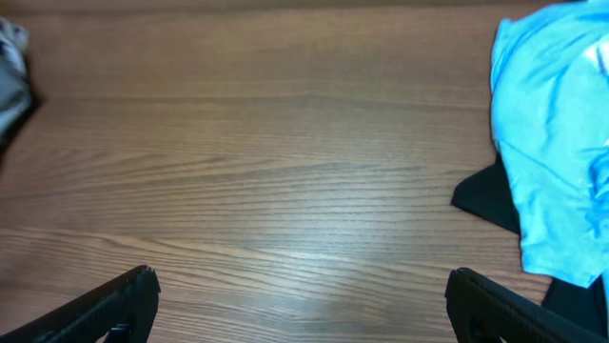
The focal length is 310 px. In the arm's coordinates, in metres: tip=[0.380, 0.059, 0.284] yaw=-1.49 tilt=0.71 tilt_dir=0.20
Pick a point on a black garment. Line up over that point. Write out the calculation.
Black garment: at (482, 194)
Going straight down, the gripper lands at: (327, 263)
Offset right in the picture ~ 0.188 m
Offset up in the picture ~ 0.081 m
Picture right, in the arm's axes = (cos(yaw), sin(yaw)) = (cos(-1.49), sin(-1.49)) = (0.081, -0.997)
Picture up, in the arm's axes = (-sin(yaw), cos(yaw)) = (0.997, 0.081)
Move = offset right * picture right + offset up * picture up = 0.188 * (0.081, -0.997) + 0.081 * (0.997, 0.081) = (0.096, -0.181) m
Target = tip + move = (0.380, 0.059) + (0.096, -0.181) = (0.476, -0.122) m
Length of the move = sqrt(0.096**2 + (-0.181)**2) = 0.205 m
Already lined up (within 0.02 m)? 0.205 >= 0.02, so no
